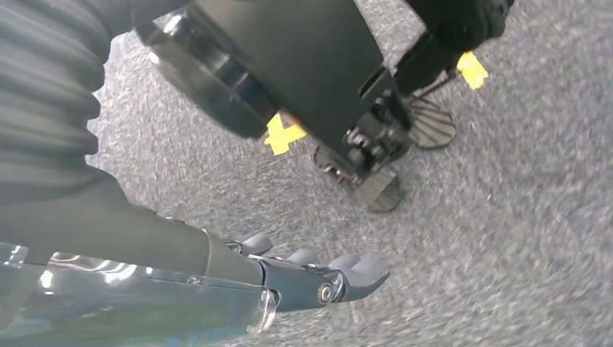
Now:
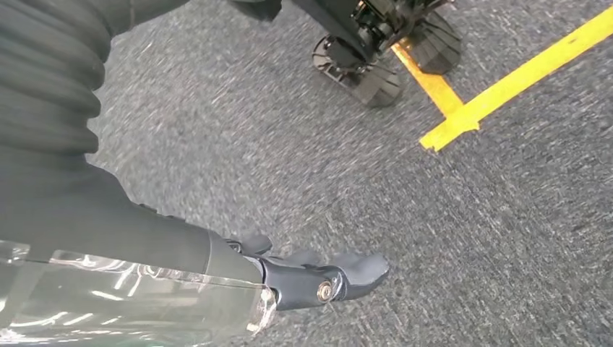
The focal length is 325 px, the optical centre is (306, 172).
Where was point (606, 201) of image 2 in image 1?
out of view
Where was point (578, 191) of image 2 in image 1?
out of view
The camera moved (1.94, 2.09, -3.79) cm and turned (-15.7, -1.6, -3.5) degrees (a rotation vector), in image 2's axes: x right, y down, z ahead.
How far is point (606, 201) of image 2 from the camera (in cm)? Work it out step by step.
Match in image 1: out of view, so can't triangulate
Depth ≈ 28.0 cm
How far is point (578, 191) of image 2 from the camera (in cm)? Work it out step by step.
Match in image 1: out of view, so can't triangulate
Depth ≈ 28.7 cm
